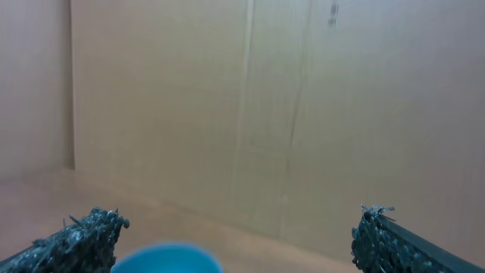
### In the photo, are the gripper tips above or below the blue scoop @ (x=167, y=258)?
In the photo, the gripper tips are above the blue scoop @ (x=167, y=258).

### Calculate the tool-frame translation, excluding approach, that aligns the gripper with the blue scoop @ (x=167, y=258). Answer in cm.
The in-plane displacement from the gripper axis to the blue scoop @ (x=167, y=258) amounts to 12.1 centimetres to the left and 28.0 centimetres down.

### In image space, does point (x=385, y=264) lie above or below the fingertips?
Point (x=385, y=264) appears below the fingertips in the picture.

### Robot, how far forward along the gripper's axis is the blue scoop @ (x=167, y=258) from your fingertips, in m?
Around 0.210 metres to go.

